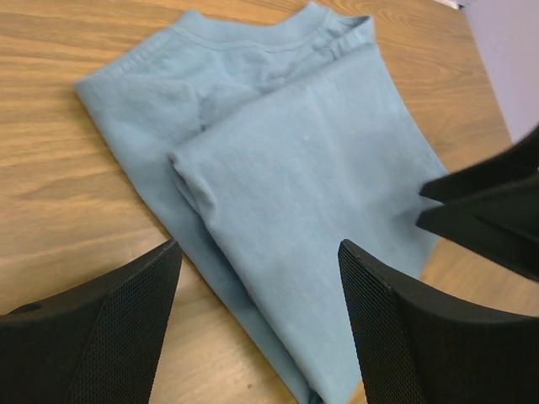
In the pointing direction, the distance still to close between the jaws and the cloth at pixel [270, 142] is 81 millimeters.
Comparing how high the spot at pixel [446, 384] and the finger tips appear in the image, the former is lower.
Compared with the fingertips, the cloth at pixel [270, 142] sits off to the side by 6 millimeters to the right.
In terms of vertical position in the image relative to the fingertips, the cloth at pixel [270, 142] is further up.
